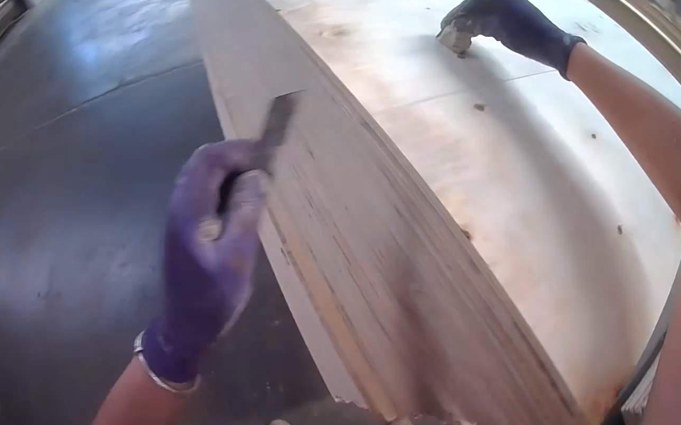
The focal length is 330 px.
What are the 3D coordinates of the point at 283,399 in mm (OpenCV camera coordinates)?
(-264, 845, 1276)

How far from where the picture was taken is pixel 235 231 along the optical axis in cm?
18.7

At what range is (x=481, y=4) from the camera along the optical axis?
26.9 cm

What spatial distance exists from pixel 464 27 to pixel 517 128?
13.8cm

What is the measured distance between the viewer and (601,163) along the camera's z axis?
262 millimetres

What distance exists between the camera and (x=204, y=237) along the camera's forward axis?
180 millimetres

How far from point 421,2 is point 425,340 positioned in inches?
18.25

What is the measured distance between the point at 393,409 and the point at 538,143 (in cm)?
47.8

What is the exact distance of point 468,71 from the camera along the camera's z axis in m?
0.313

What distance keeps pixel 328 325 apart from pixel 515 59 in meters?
0.550

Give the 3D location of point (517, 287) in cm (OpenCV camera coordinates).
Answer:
(11.5, 5.1, 18.6)

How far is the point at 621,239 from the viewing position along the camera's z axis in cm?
21.2

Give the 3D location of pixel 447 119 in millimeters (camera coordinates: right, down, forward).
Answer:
(92, -81, 263)

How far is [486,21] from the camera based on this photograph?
0.280 metres

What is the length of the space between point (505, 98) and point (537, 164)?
0.296ft

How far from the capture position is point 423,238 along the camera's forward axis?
248 mm

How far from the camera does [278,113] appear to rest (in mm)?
196

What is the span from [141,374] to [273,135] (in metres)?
0.199
